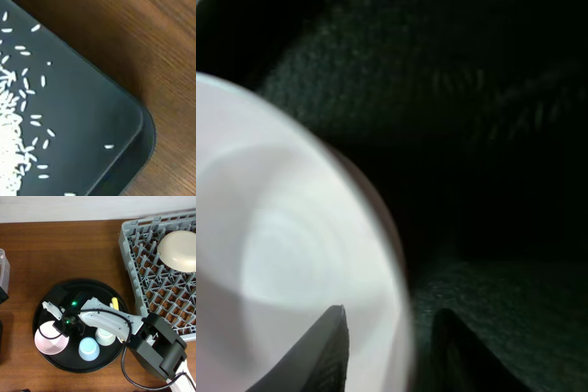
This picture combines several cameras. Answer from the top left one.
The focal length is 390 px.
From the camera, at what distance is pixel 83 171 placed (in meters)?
0.262

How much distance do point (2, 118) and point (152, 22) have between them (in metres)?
0.113

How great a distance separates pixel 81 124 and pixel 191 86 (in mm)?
75

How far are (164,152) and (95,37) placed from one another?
0.087 metres

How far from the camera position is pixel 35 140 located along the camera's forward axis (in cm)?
26.4

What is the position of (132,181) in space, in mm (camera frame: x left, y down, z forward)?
(-22, 51, 246)

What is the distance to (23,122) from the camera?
0.865 feet

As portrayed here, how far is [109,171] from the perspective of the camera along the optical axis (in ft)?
0.851

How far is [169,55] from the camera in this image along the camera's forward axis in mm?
243

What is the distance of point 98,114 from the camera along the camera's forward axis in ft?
0.835

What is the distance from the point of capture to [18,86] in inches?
10.25

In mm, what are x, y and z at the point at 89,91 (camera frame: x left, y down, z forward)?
(4, -5, 253)

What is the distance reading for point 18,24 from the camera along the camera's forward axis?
0.833 ft

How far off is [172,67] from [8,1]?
0.364 ft

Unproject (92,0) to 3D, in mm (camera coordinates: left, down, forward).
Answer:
(3, -62, 247)

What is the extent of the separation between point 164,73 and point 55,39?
7.2cm

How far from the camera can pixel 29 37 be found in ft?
0.834
